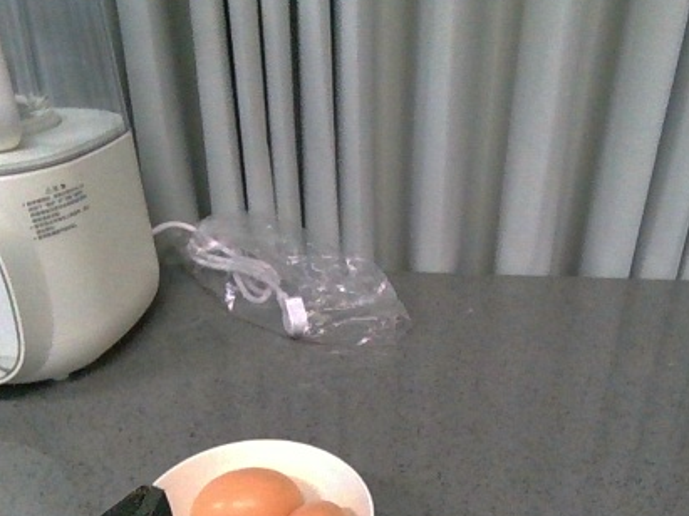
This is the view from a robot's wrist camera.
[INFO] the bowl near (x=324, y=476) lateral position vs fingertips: Left by 3.6 centimeters.
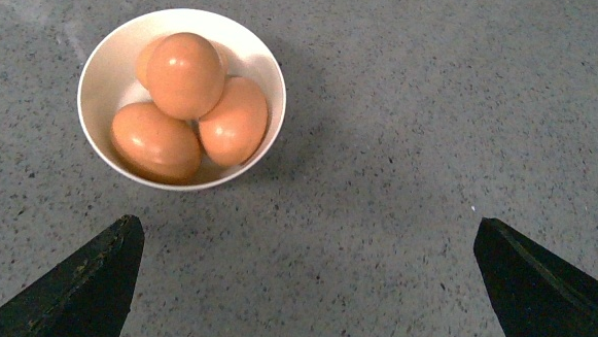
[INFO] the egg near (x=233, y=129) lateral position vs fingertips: Left by 2.9 centimeters.
